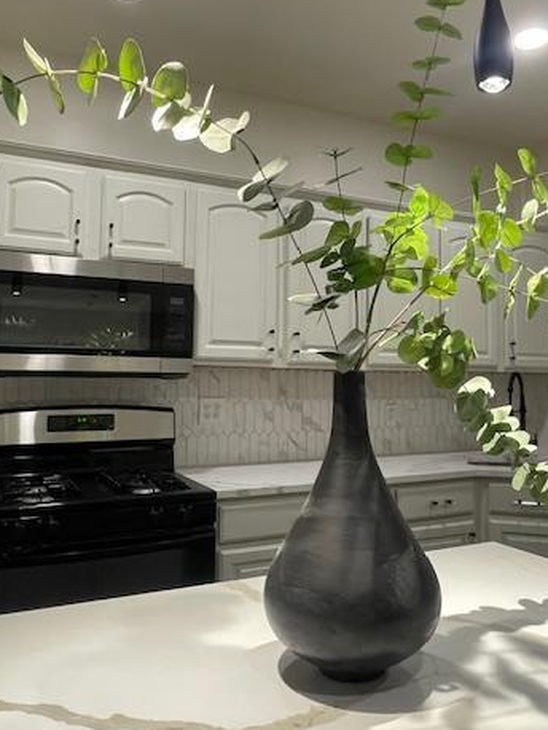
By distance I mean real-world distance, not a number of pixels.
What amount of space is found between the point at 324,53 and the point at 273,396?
1595mm

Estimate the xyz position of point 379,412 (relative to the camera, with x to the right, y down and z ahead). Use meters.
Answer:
(0.58, 0.25, 3.51)

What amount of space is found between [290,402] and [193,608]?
220 centimetres

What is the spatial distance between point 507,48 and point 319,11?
4.68 feet

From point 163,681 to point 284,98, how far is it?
293 centimetres

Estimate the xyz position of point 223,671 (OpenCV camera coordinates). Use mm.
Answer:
(-63, 390, 848)

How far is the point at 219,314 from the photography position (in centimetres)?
279

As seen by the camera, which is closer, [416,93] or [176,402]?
[416,93]

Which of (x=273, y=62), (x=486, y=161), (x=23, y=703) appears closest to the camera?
(x=23, y=703)

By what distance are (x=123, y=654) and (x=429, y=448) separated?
2927mm

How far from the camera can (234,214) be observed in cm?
284

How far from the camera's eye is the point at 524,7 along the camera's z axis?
7.80 ft

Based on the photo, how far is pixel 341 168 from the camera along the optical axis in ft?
11.2

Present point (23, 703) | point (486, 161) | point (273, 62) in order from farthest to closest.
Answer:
point (486, 161) → point (273, 62) → point (23, 703)

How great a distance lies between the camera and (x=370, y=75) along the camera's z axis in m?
2.93

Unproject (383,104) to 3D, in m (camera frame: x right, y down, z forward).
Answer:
(0.56, -1.33, 3.23)

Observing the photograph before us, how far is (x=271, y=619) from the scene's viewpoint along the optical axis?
2.60 ft

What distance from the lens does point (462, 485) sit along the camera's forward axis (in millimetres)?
2943

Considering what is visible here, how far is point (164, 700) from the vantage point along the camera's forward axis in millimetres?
770

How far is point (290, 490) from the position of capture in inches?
99.9

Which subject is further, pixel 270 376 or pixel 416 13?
pixel 270 376

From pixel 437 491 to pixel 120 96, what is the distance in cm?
230

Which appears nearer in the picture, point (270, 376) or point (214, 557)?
point (214, 557)
